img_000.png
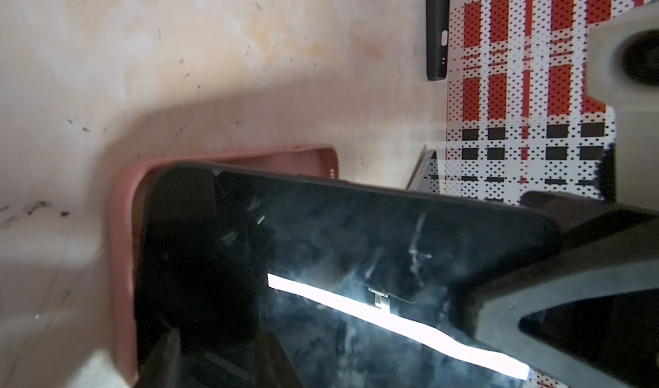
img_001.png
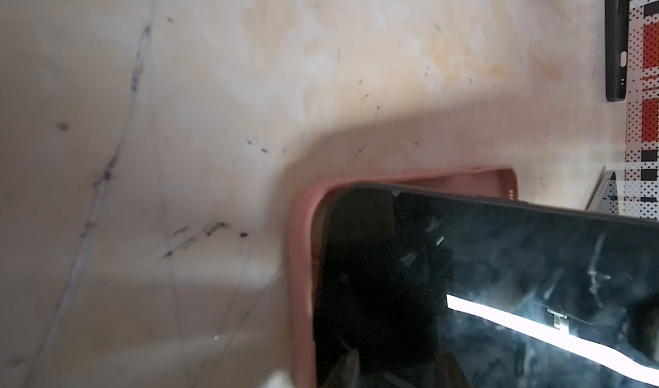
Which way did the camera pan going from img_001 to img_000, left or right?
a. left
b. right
b. right
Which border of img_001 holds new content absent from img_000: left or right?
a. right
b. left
b. left
